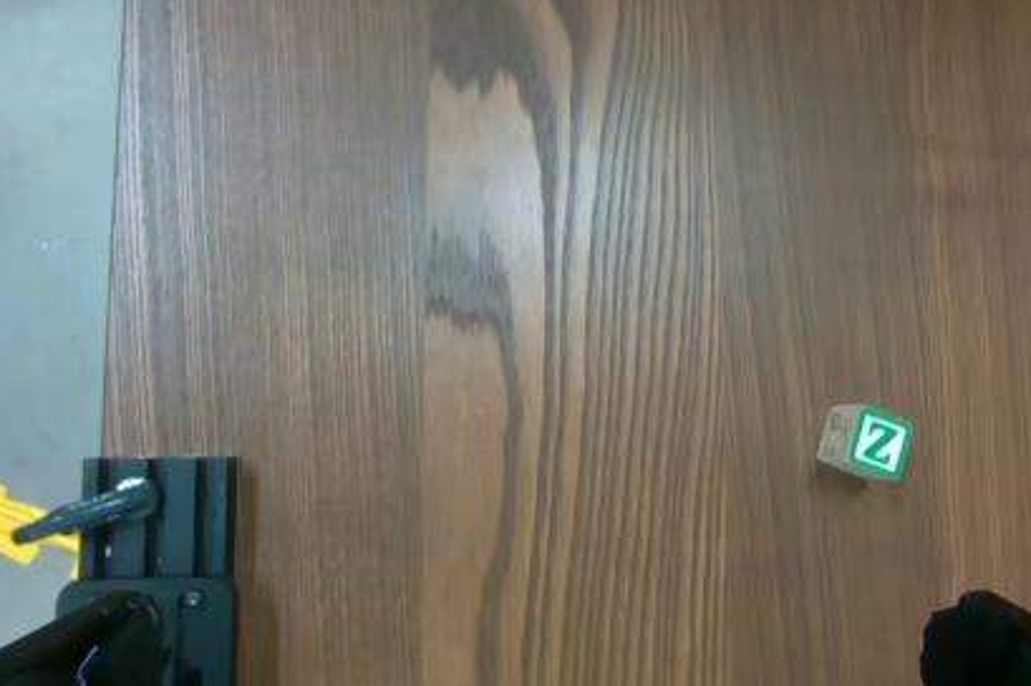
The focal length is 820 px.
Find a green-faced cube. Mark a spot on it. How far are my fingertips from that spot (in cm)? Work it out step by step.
Where the fingertips would meet: pixel (547, 637), depth ≈ 9.5 cm
Green-faced cube: pixel (865, 442), depth ≈ 39.8 cm
Ahead = object depth − fingertip depth = 39.8 − 9.5 = 30.3 cm
Right of the fingertips ≈ 15.2 cm
Down from the fingertips ≈ 1.3 cm
Straight-line distance = √(ahead² + right² + down²) = √(30.3² + 15.2² + 1.3²) = 33.9 cm
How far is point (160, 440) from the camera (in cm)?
37.1
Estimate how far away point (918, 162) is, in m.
0.457
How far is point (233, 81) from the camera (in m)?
0.396
